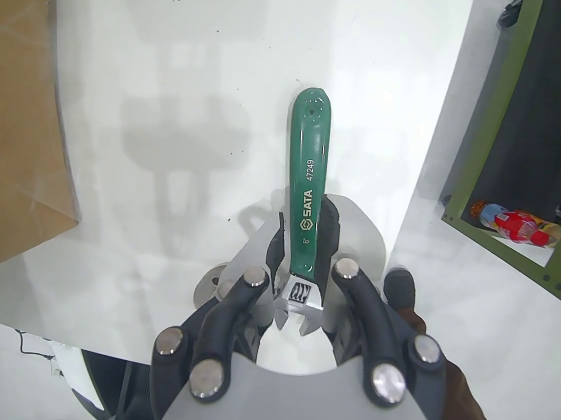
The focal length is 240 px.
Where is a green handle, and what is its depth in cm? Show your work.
Pixel: (310, 112)
Edge pixels: (302, 277), (312, 88)
Span in the image = sqrt((312 - 302)^2 + (277 - 88)^2) = 189 px
Real span: about 10.0 cm
Distance = focal length * real span / span in the image = 240 * 10.0 / 189 = 12.7 cm
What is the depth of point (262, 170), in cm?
14.3
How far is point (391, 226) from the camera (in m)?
0.149
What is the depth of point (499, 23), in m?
0.574
